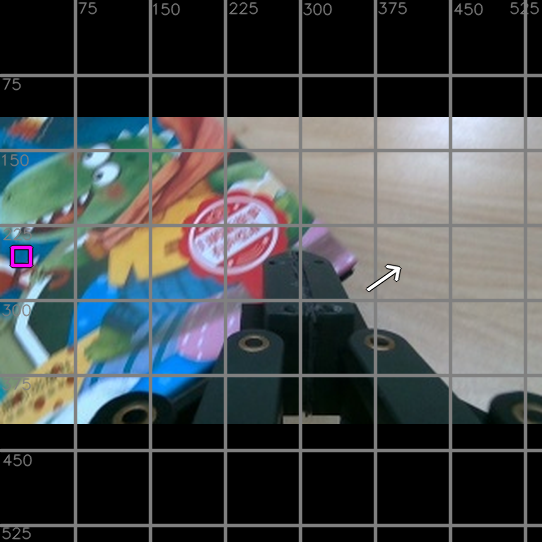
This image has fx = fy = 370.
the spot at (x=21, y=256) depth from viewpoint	4.6 in
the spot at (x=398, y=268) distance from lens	5.8 in
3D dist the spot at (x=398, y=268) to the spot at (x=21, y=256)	5.3 in
